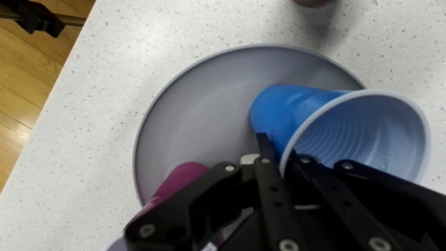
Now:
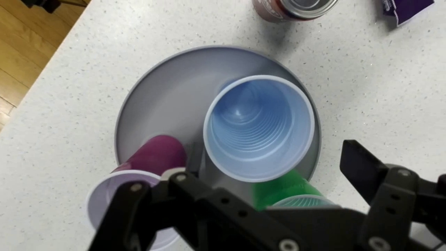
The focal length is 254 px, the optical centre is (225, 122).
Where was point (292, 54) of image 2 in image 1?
[341, 45]
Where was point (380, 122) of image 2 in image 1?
out of view
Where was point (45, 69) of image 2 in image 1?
[48, 100]
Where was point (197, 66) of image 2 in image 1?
[222, 75]
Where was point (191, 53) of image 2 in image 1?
[213, 60]
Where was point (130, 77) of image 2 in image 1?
[144, 97]
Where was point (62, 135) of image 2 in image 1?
[75, 173]
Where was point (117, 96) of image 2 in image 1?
[131, 122]
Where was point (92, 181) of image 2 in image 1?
[114, 222]
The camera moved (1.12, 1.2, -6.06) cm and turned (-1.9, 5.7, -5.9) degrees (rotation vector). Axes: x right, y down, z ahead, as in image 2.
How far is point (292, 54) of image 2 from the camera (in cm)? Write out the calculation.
Same point in image 1: (341, 45)
Lens distortion: small
With the camera's turn undone = (341, 45) rotated by (1.9, -5.7, 5.9) degrees = (320, 50)
Shift in x = 320 - 292 = 28 px
Pixels from centre = 320 - 225 = 95 px
Depth = (focal length · move right - pixels from centre · move ahead) / shift = (254 · 1.12 - 95 · (-6.06)) / 28 = (284.48 - (-575.7)) / 28 = 860.18 / 28 = 30.7 cm
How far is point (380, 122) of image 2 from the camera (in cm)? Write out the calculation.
Same point in image 1: out of view, so can't triangulate
Depth ≈ 34.7 cm
